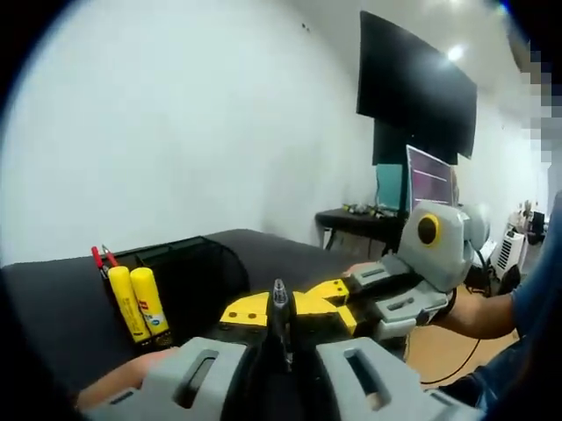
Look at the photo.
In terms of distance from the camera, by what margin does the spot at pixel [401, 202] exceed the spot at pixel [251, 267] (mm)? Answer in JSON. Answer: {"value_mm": 374}
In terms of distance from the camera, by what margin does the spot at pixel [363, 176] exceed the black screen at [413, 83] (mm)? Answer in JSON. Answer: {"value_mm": 1630}
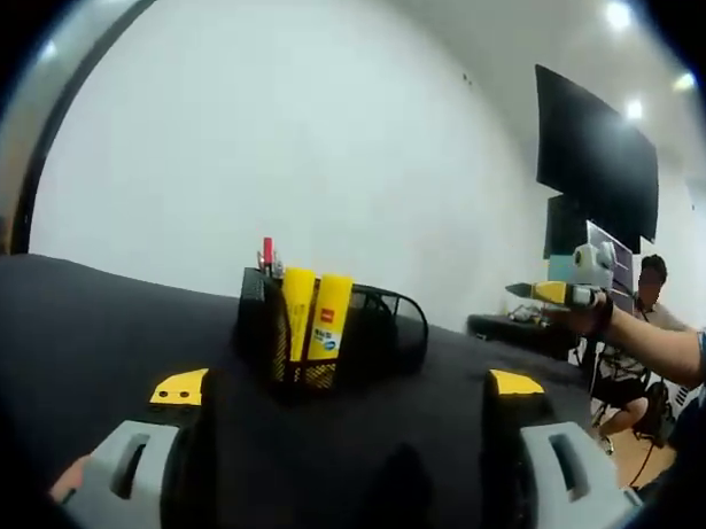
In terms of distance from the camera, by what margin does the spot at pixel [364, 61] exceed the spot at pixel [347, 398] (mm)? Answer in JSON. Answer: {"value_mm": 501}
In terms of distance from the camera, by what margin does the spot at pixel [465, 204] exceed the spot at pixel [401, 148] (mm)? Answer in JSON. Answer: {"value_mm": 267}
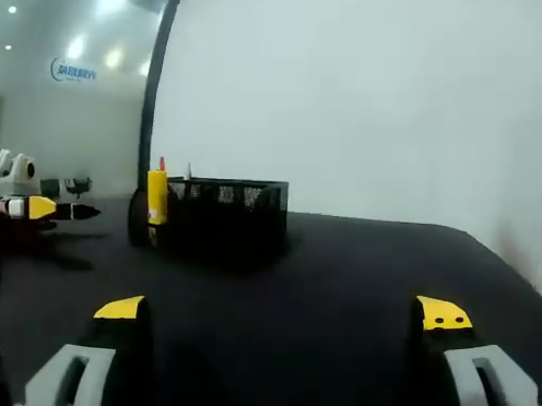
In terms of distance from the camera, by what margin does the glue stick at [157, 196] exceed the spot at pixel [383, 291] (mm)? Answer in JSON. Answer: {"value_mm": 106}
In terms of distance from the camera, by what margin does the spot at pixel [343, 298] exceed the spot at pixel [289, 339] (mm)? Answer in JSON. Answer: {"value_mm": 55}
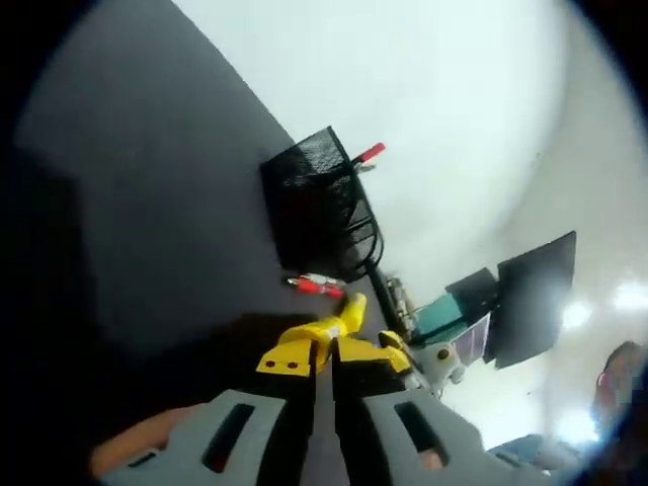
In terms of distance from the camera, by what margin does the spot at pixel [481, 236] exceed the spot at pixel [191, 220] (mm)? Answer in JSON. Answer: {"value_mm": 1685}
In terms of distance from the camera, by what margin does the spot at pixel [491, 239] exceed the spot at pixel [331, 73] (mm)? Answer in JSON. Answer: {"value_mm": 1607}
